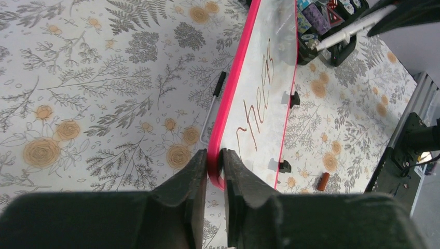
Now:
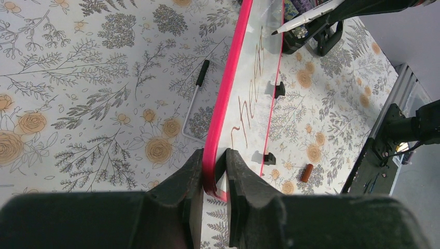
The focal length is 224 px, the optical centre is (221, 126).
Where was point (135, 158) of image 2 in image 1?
[157, 164]
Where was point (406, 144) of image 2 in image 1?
[429, 154]
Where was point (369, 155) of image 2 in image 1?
[388, 164]
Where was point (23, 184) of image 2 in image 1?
[59, 186]
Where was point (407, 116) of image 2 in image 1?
[428, 125]
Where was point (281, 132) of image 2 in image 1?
[296, 140]
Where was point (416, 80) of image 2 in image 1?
[437, 88]
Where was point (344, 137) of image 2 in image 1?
[361, 146]
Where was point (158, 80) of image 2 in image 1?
[178, 91]
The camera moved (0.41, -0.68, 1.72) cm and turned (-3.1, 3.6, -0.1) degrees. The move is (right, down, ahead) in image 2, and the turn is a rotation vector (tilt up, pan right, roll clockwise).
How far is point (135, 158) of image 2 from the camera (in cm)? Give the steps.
In image 1: (157, 164)
Lens distortion: small
Corrected for the turn = (157, 164) rotated by (3.1, -3.6, 0.1) degrees = (142, 152)
Shift in x = 142 − 135 = 7 px, too small to triangulate
Estimated depth ≈ 32.1 cm
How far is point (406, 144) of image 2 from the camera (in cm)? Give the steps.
In image 1: (429, 154)
Lens distortion: small
Corrected for the turn = (429, 154) rotated by (3.1, -3.6, 0.1) degrees = (403, 141)
Shift in x = 403 − 406 = -3 px, too small to triangulate
Estimated depth ≈ 62.8 cm
